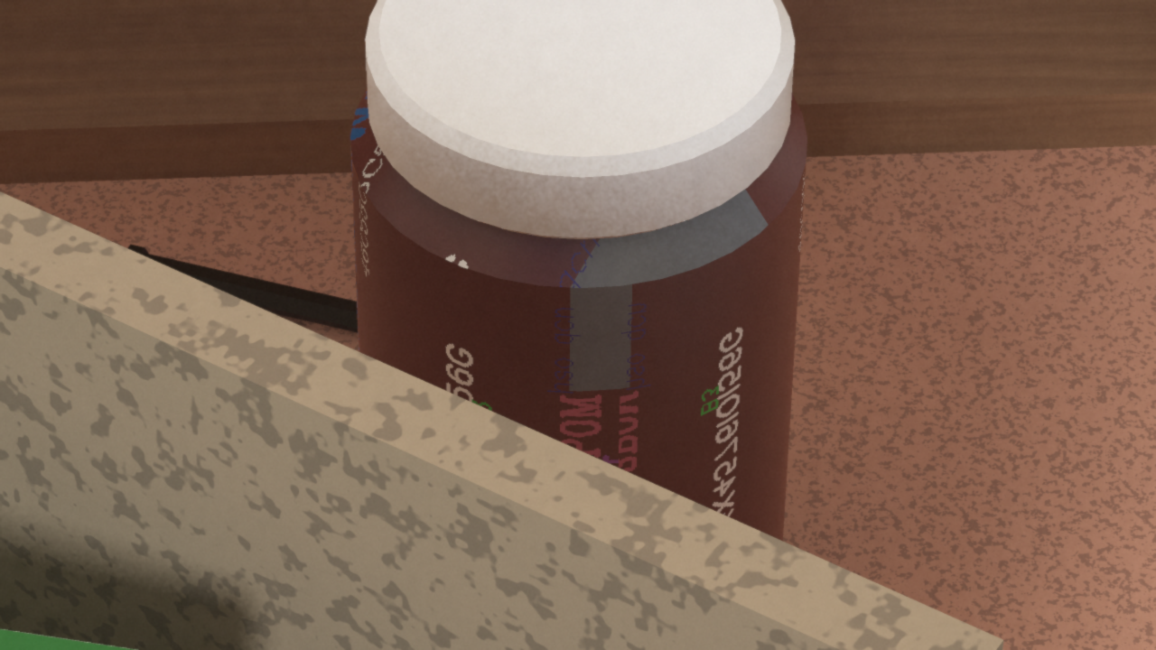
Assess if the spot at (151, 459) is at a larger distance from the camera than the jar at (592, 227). nope
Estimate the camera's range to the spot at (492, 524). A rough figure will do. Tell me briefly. Maybe 347 mm.
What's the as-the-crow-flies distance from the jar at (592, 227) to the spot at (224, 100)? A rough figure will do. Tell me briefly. 180 mm
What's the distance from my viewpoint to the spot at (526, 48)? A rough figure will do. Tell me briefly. Somewhere near 563 mm.
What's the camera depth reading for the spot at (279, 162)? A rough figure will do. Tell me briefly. Approximately 718 mm.
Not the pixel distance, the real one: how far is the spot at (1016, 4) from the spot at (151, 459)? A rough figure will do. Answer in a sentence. It's about 395 mm.
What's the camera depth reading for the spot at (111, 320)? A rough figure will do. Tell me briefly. Looks like 361 mm.
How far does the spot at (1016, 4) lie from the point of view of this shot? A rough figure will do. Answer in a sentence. The camera is 740 mm from the spot at (1016, 4).
